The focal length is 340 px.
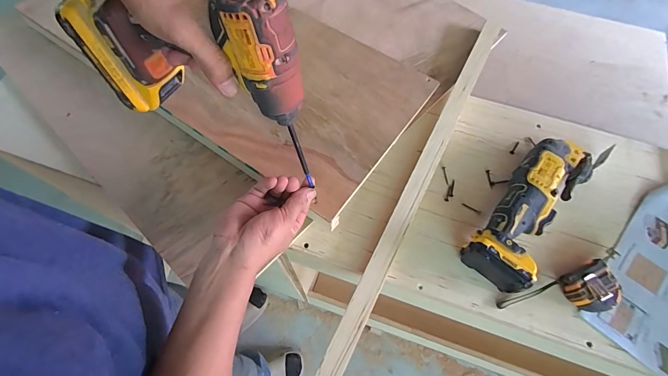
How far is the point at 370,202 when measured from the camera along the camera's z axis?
20.70 inches

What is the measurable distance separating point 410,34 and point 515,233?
43.7 cm

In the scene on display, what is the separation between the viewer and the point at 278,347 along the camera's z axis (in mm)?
1250

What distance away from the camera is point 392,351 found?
4.072ft

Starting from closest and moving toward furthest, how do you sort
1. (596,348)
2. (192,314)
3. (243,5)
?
(243,5)
(192,314)
(596,348)

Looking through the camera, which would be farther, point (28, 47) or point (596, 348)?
point (28, 47)

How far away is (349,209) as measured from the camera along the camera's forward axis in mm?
523

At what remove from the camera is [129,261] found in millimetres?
410

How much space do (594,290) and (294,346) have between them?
41.31 inches

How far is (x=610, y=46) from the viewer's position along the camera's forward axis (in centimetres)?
170.2

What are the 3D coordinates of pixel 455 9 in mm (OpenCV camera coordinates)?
(254, -374, 702)

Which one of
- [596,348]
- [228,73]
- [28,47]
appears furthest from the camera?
[28,47]

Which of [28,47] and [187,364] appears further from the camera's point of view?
[28,47]

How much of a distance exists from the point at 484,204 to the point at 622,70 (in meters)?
1.791

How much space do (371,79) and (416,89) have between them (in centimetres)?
8.3

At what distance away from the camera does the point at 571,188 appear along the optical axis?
1.692 feet

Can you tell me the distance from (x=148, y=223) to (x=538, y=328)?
0.576m

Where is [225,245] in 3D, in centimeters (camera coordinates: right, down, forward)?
(-12.1, 6.4, 37.5)

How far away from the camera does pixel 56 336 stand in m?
0.221

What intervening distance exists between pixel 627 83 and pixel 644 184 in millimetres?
1571

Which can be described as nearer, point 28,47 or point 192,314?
point 192,314

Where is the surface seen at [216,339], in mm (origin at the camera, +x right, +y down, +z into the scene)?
(-118, 153, 338)

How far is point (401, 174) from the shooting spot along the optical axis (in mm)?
551
